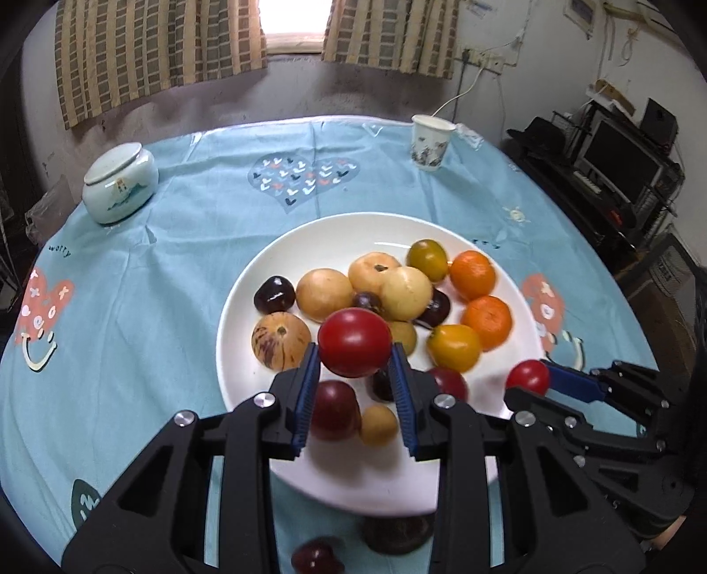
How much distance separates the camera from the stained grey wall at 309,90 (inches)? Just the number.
31.6
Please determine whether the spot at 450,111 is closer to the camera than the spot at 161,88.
No.
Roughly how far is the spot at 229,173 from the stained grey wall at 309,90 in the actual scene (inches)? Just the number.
27.3
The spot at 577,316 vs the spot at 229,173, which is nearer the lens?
spot at 577,316
